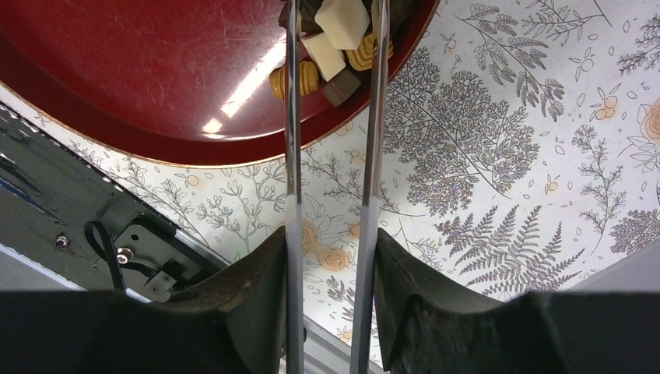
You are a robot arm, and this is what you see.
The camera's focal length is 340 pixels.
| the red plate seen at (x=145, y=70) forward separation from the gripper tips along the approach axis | 12.3 cm |
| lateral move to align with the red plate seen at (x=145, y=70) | left by 12.5 cm |
